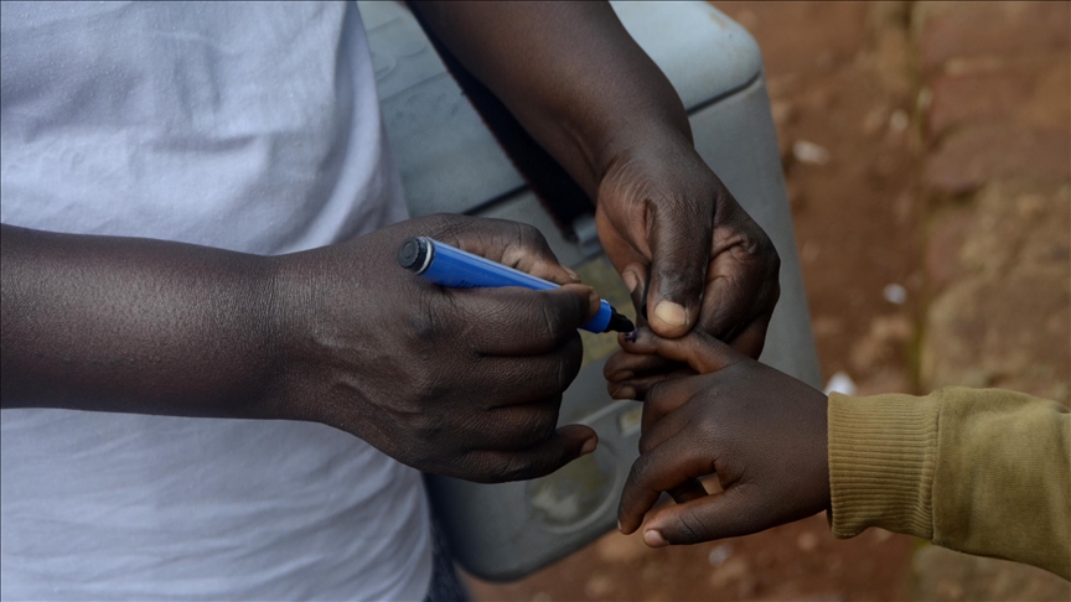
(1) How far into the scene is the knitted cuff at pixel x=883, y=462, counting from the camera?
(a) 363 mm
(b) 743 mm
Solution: (b) 743 mm
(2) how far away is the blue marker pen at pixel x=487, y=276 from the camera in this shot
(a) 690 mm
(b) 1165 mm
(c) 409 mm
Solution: (a) 690 mm
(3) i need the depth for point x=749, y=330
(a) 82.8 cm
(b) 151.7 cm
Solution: (a) 82.8 cm
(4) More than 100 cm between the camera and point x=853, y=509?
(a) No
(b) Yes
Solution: (a) No
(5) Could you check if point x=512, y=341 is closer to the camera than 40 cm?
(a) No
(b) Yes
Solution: (a) No
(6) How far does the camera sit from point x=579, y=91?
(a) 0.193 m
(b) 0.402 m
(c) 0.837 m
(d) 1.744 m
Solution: (c) 0.837 m
